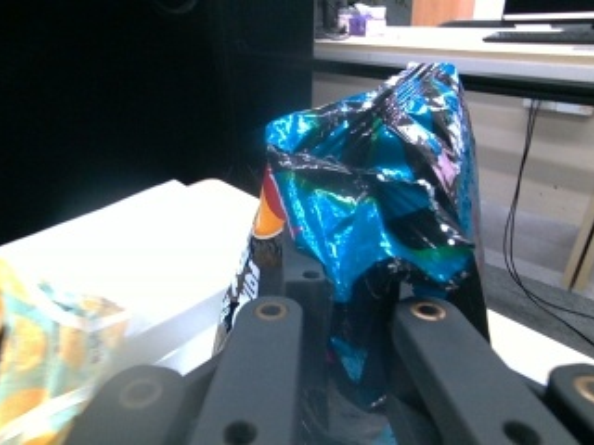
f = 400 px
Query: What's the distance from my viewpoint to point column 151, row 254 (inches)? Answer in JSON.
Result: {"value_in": 19}
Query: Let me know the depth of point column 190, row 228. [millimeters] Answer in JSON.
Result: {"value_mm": 534}
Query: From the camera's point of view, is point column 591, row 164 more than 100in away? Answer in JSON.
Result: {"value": false}
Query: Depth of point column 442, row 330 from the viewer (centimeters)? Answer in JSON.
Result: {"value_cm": 7}
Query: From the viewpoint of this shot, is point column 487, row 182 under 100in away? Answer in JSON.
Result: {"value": true}
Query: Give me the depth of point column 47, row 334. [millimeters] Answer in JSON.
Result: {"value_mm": 243}
